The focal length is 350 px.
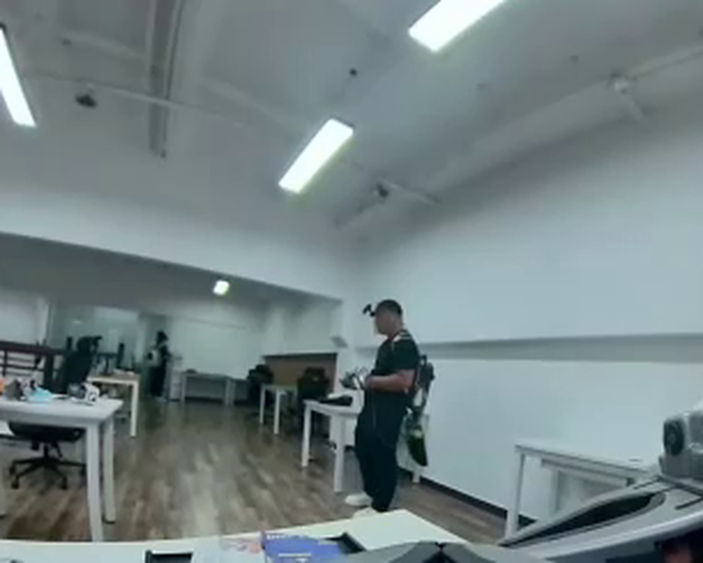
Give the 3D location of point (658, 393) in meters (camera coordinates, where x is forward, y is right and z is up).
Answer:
(1.475, 1.783, -0.576)

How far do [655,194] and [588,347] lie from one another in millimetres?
1117

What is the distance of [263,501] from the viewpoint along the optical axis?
7.818ft

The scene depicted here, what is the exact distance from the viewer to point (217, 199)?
14.481 ft

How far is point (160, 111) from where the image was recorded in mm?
3432

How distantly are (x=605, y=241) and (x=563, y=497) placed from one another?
180.2 cm

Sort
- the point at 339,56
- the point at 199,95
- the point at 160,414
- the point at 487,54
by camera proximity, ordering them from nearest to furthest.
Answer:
the point at 487,54 → the point at 339,56 → the point at 199,95 → the point at 160,414

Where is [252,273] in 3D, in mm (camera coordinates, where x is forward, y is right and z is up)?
(4438, -1212, 117)

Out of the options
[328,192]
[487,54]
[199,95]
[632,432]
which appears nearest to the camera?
[632,432]

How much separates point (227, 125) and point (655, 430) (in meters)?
4.48

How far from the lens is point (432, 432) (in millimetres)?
3119

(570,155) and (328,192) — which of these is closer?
(570,155)

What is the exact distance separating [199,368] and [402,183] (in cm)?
445.5

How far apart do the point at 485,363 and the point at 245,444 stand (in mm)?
3274

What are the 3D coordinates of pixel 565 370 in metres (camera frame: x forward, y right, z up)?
(2.077, 1.484, -0.573)

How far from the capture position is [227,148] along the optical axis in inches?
157.12

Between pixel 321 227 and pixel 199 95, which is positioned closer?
pixel 199 95

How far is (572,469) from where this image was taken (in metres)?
1.38

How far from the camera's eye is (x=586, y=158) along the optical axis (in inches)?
89.17

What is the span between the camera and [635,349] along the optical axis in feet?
5.54

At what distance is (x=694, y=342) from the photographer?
137.0cm

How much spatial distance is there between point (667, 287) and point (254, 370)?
18.941ft
